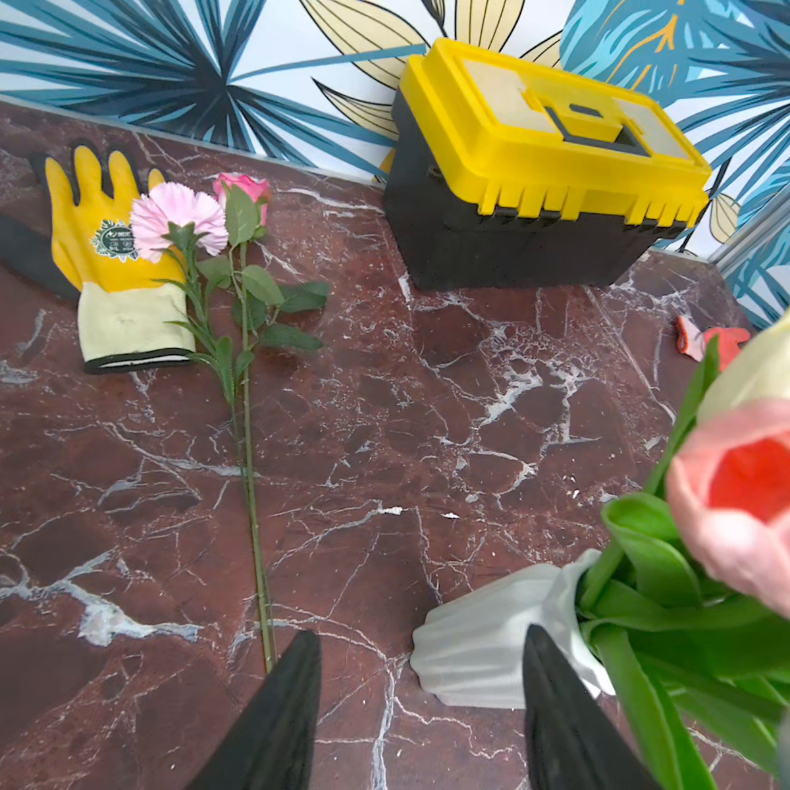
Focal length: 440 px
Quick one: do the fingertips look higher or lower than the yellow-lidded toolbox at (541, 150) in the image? Lower.
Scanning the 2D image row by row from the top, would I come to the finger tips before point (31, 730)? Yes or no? Yes.
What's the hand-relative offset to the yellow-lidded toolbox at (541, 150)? Right: 108 mm, up: 91 mm, forward: 376 mm.
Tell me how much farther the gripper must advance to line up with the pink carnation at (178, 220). Roughly 331 mm.
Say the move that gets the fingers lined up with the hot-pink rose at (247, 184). Left: 162 mm, up: 64 mm.
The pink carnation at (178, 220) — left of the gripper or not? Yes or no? Yes.
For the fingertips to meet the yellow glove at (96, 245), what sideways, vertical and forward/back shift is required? Left: 272 mm, up: 24 mm, forward: 322 mm.
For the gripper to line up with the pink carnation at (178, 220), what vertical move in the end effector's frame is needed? Up: 42 mm.
